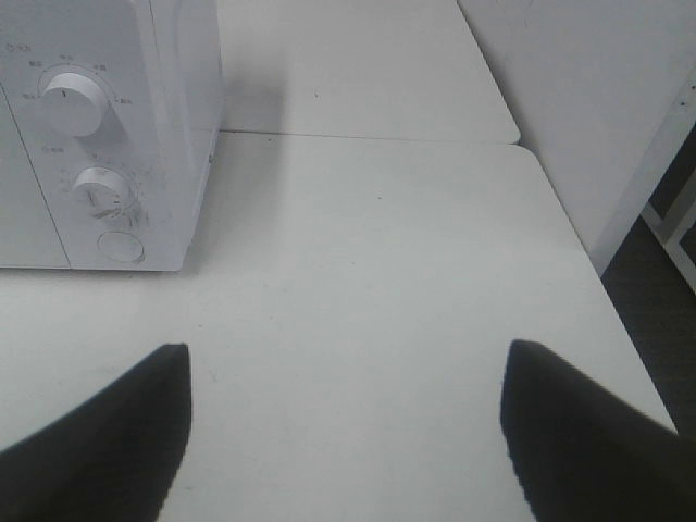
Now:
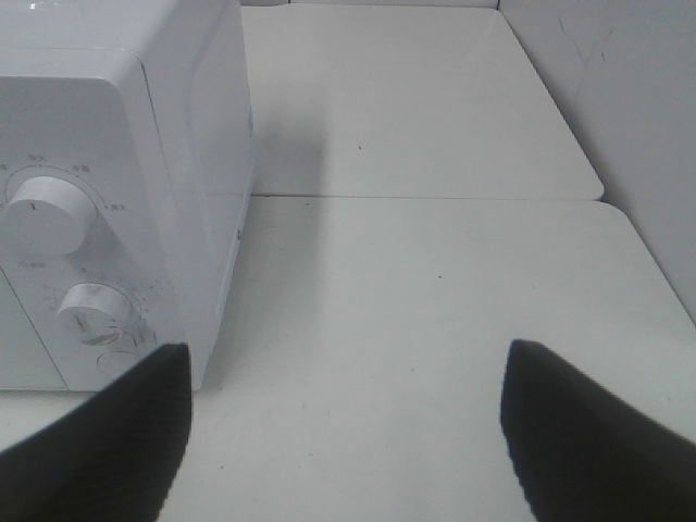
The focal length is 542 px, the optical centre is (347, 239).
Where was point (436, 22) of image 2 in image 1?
out of view
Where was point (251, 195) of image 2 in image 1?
[220, 130]
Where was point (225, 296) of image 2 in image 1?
[200, 205]
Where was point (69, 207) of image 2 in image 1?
[90, 96]
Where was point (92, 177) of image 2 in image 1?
[108, 75]
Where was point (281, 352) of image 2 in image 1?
[247, 250]
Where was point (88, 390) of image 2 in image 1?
[88, 269]
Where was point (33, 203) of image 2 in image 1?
[64, 91]
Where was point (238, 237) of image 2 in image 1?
[209, 161]
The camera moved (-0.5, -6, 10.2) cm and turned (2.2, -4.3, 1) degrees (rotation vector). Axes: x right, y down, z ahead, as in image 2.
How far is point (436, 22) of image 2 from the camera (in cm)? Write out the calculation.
In image 1: out of view, so can't triangulate
Estimated depth: about 101.5 cm
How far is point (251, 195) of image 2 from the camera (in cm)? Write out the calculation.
In image 1: (220, 130)
Lens distortion: small
Corrected for the turn = (220, 130) rotated by (-2.2, 4.3, -1) degrees = (261, 155)
Shift in y = 155 - 195 = -40 px
Pixels from centre = 155 - 239 = -84 px
Depth = (focal length * move down - pixels from centre * move ahead) / shift = (542 * (-6) - (-84) * 10.2) / (-40) = (-3252 - (-856.8)) / (-40) = -2395.2 / (-40) = 59.9 cm
